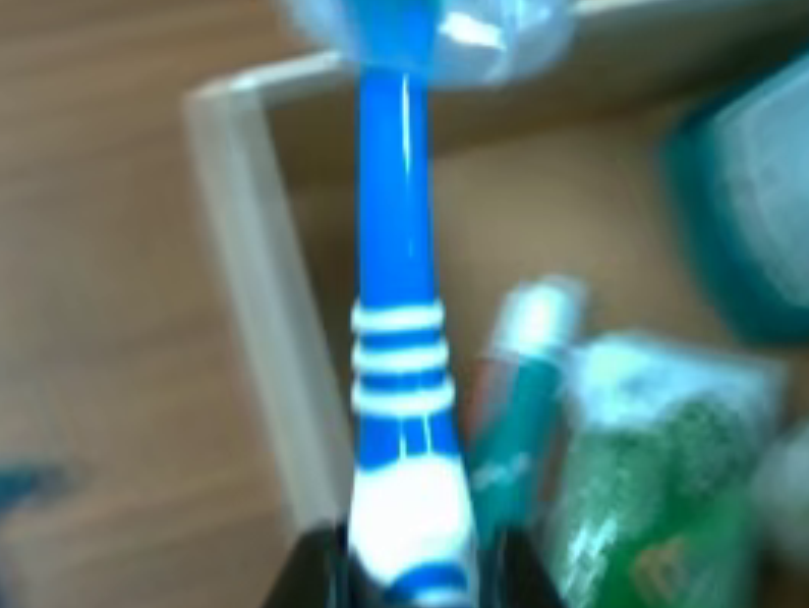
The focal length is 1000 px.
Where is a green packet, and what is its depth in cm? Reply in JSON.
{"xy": [654, 530], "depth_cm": 26.9}
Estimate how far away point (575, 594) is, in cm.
26.5
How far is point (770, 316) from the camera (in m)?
0.29
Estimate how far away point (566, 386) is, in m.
0.28
